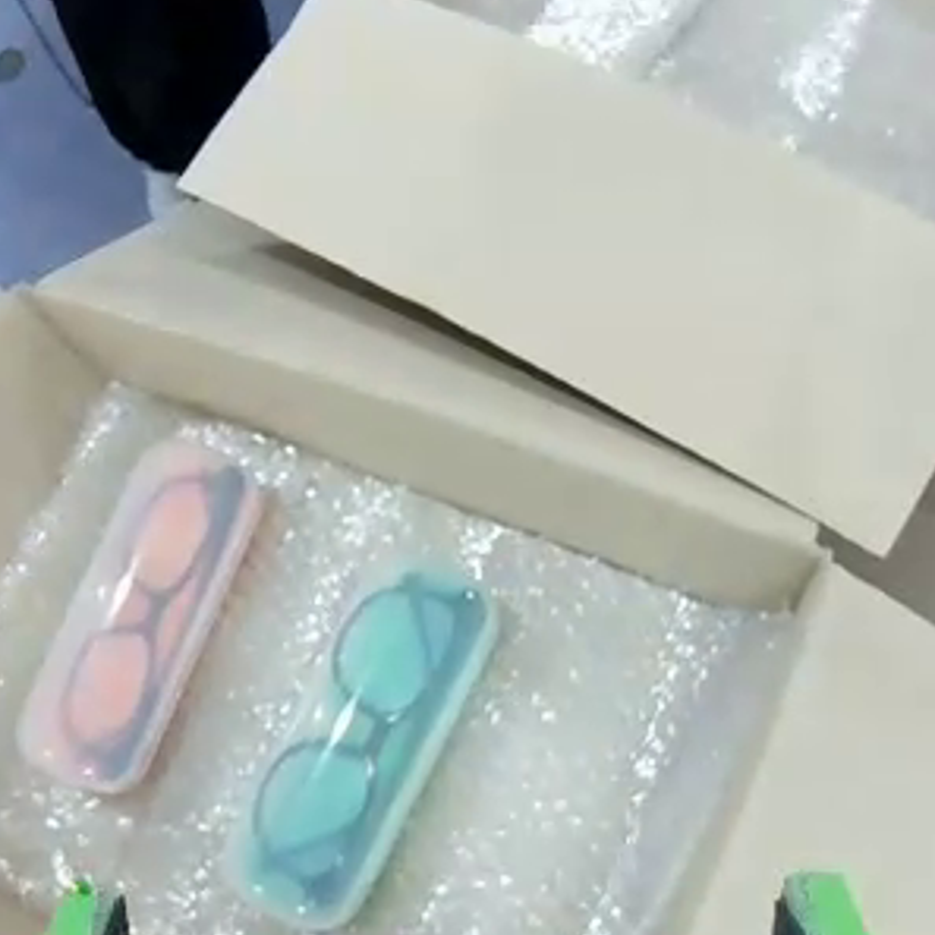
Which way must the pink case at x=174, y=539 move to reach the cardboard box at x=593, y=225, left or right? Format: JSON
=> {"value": "right"}
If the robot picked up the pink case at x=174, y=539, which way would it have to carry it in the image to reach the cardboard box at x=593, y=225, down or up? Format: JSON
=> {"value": "up"}
